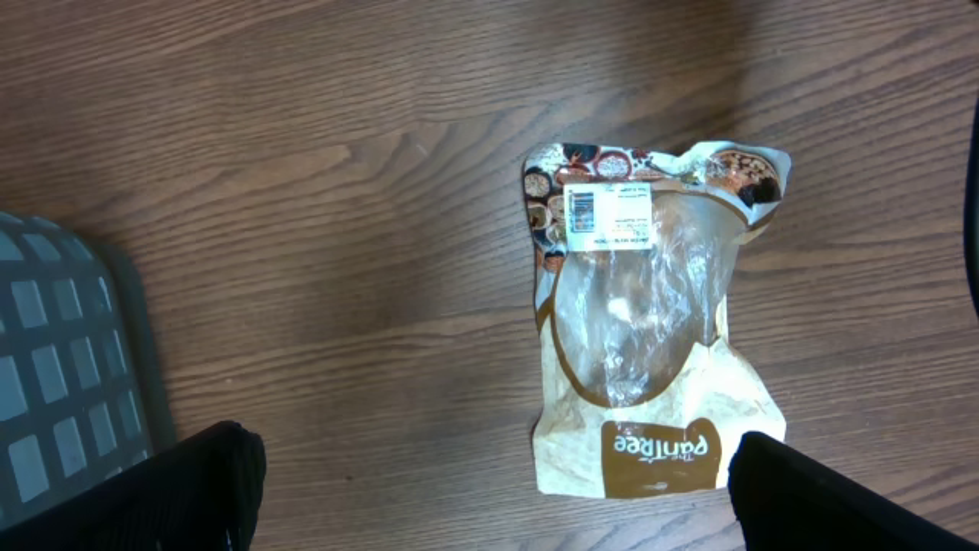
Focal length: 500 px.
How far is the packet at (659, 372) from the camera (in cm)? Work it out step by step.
Real size ≈ 20.4 cm
Edges: (655, 151), (662, 493)
Size in pixels = √((662 - 655)² + (493 - 151)²) = 342 px
Depth = focal length · real size / size in pixels = 500 · 20.4 / 342 = 29.8 cm
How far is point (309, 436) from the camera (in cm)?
33.3
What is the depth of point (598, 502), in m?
0.333
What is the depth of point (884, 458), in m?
0.326
